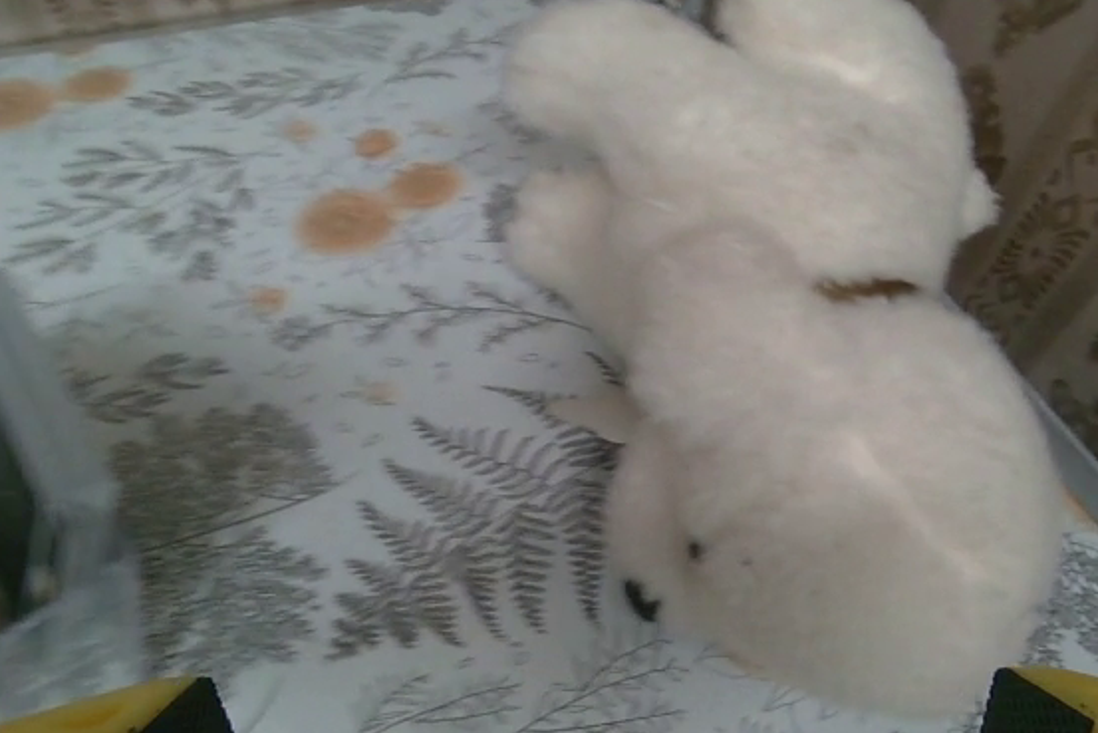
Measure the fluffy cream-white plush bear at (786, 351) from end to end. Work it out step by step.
True size ~ 19.6 cm
Opposite edges: (700, 29), (883, 710)
Size in the image = sqrt((883 - 700)**2 + (710 - 29)**2) = 705 px
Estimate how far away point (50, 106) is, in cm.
36.3
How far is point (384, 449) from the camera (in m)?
0.275
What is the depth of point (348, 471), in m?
0.269
